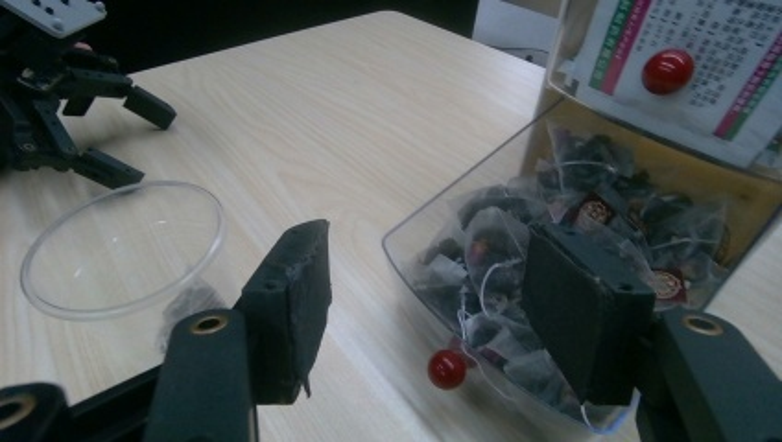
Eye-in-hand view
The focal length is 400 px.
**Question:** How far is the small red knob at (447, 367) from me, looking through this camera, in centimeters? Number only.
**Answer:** 17

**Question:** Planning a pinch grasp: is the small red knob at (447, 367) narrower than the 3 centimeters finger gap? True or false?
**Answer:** true

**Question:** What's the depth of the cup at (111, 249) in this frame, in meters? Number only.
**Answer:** 0.18

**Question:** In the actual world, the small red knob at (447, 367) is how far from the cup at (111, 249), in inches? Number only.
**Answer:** 6

